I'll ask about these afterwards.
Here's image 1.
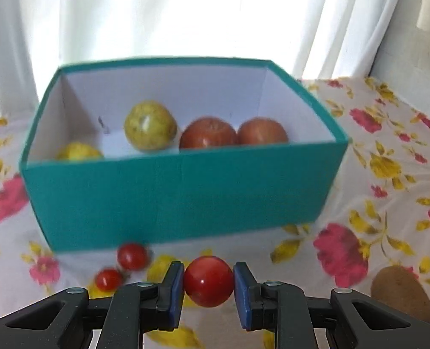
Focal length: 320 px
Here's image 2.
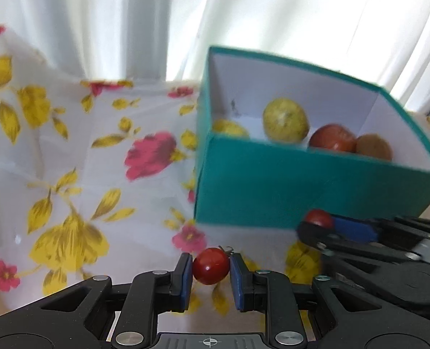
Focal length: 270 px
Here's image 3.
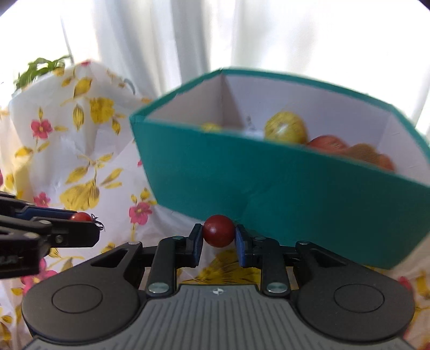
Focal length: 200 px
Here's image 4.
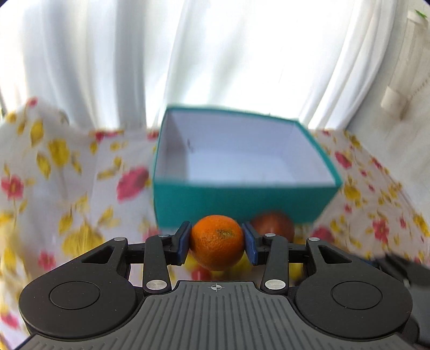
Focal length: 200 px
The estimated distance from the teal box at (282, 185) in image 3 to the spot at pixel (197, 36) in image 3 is thirty-six centimetres.
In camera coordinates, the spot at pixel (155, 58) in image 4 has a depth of thirty-seven centimetres.
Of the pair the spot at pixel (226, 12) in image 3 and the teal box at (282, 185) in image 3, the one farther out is the spot at pixel (226, 12) in image 3.
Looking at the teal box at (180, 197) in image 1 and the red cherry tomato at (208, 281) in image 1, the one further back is the teal box.
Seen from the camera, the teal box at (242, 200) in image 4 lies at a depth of twenty-six centimetres.
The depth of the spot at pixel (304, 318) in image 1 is eight centimetres.
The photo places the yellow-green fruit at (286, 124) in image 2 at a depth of thirty-four centimetres.
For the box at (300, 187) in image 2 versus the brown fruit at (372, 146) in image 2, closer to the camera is the box.
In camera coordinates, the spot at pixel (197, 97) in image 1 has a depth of forty-four centimetres.
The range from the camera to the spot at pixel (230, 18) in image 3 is twenty-nine centimetres.
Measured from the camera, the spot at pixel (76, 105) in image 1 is thirty-nine centimetres away.
